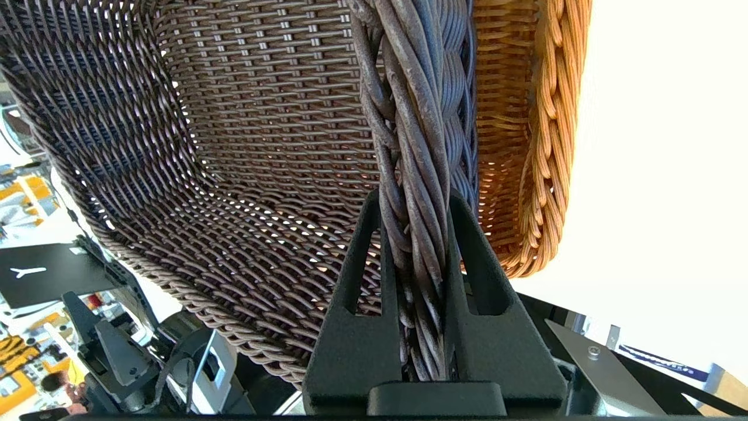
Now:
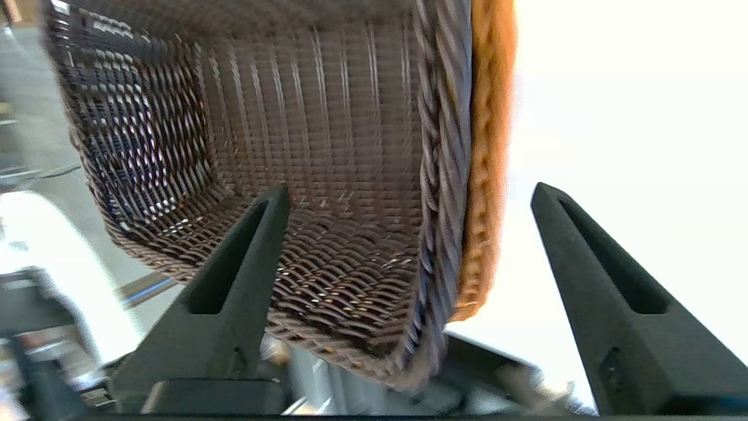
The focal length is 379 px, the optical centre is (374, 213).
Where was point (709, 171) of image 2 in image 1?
out of view
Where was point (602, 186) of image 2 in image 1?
[682, 110]
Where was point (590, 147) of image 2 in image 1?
[670, 64]
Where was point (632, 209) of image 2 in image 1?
[720, 133]
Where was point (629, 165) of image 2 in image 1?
[721, 81]
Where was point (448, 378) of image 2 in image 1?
hidden
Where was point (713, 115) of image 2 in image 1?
out of view
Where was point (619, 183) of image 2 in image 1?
[705, 104]
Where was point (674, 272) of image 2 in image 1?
out of view
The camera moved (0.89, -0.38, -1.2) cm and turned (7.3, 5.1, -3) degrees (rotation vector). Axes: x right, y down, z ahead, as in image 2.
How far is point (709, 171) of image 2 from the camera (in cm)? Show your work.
Same point in image 1: out of view, so can't triangulate
Estimated depth: about 21.5 cm
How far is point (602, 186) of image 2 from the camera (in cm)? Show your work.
Same point in image 1: (682, 110)
Lens distortion: small
Corrected for the turn = (682, 110) rotated by (-7.3, -5.1, 3) degrees = (627, 179)
Shift in x = 627 - 602 = 25 px
Pixels from centre = 627 - 374 = 253 px
Depth = (focal length * move right - pixels from centre * move ahead) / shift = (379 * 0.89 - 253 * (-1.2)) / 25 = (337.31 - (-303.6)) / 25 = 640.91 / 25 = 25.6 cm
